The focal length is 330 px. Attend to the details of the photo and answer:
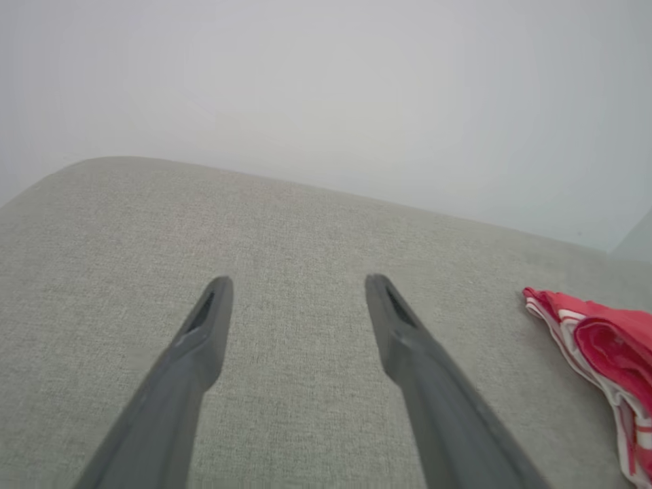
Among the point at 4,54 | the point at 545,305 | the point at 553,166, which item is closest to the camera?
the point at 545,305

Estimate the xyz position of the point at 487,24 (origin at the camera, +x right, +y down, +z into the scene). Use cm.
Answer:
(22.7, -31.0, 47.0)

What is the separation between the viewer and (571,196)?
25.45 inches

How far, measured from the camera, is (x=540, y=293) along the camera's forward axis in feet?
0.998

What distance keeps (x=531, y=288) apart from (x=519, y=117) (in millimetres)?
362

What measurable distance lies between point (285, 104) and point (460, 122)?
11.20 inches

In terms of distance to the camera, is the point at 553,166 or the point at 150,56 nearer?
the point at 150,56

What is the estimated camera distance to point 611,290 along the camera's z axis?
372 millimetres

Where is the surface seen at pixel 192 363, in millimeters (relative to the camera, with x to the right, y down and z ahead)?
(-29, 26, 71)

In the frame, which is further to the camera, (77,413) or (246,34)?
(246,34)

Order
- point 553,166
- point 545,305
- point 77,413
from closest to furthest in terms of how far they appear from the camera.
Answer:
point 77,413
point 545,305
point 553,166

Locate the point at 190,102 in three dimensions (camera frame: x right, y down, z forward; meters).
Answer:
(-0.212, -0.222, 0.498)

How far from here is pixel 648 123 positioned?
56.8 centimetres

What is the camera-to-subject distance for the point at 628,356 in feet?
0.745

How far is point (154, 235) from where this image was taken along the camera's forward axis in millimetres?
283

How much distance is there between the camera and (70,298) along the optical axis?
21.5 cm

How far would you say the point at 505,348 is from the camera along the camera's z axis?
26.6 cm

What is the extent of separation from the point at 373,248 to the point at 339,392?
0.159 metres

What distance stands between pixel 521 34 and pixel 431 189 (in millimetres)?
260

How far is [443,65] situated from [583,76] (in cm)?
22.4

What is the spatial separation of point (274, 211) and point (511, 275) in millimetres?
251

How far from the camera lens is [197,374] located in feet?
0.236

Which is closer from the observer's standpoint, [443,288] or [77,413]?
[77,413]
